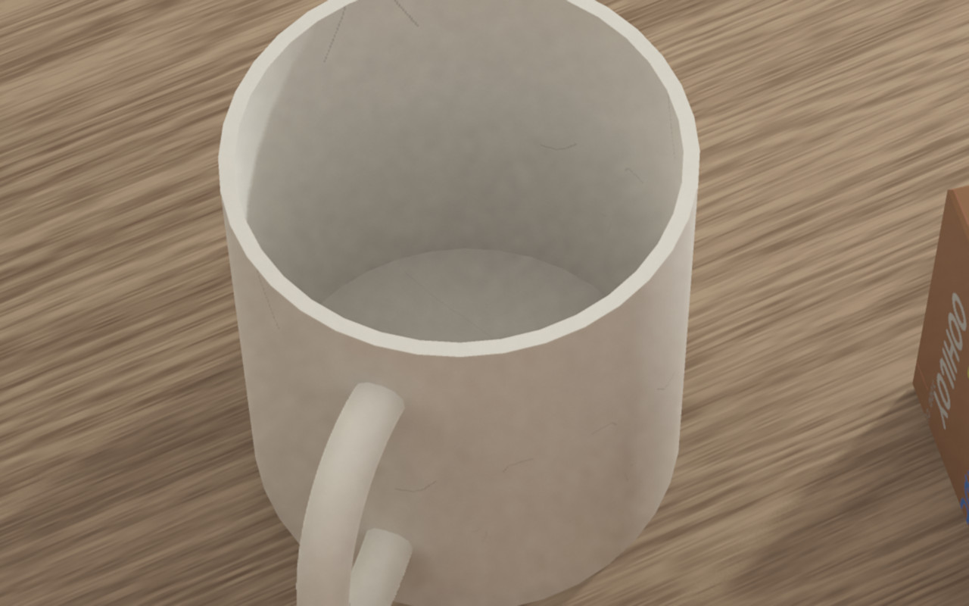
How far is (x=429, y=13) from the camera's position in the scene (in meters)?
0.648

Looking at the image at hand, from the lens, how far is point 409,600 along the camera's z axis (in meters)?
0.671

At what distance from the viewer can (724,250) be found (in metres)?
0.720

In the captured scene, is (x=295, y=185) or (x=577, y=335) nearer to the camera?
(x=577, y=335)

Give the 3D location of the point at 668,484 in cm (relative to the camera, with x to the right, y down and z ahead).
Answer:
(3.8, 3.7, 68.6)

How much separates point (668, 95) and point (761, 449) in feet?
0.326

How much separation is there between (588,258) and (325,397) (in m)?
0.103

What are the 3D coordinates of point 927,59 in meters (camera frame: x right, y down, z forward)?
(0.100, -0.055, 0.749)

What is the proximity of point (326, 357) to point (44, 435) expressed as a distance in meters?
0.111

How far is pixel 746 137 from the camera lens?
0.737m

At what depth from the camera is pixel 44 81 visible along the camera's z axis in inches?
29.44

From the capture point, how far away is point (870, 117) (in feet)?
2.427

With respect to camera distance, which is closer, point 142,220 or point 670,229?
point 670,229

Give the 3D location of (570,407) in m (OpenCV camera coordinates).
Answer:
(0.016, 0.019, 0.616)

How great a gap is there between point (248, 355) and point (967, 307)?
0.459 ft

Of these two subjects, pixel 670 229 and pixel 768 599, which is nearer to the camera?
pixel 670 229

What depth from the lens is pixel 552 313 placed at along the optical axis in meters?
0.707

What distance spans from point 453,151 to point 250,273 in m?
0.090

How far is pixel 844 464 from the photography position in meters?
0.690

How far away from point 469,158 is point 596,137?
0.112 ft

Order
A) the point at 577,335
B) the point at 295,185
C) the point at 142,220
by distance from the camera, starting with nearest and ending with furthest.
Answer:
1. the point at 577,335
2. the point at 295,185
3. the point at 142,220

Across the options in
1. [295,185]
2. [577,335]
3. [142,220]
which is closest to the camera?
[577,335]

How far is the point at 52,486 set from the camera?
689mm
